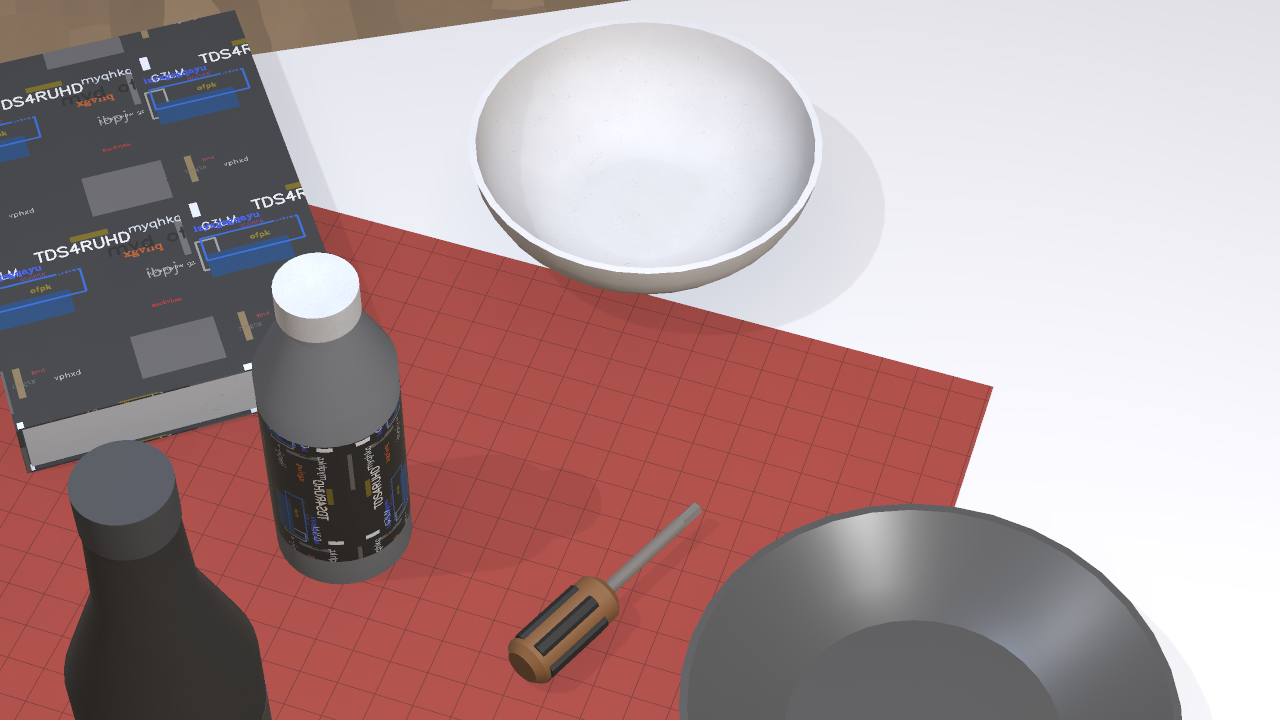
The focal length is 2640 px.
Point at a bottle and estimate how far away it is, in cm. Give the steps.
Position in the image: (332, 426)
Edges: (260, 425), (402, 411)
Apparent size = √((402 − 260)² + (425 − 411)²) = 143 px
Actual size ≈ 5.1 cm
Distance = focal length × actual size ÷ apparent size = 2640 × 5.1 ÷ 143 = 94.2 cm
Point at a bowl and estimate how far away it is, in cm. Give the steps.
Position in the image: (645, 153)
Edges: (469, 156), (821, 156)
Apparent size = 821 − 469 = 352 px
Actual size ≈ 14.5 cm
Distance = focal length × actual size ÷ apparent size = 2640 × 14.5 ÷ 352 = 108.8 cm
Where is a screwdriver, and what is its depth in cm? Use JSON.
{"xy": [581, 613], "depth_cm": 97.1}
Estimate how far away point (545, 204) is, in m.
1.120
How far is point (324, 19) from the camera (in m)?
2.086
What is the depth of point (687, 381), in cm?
106.8
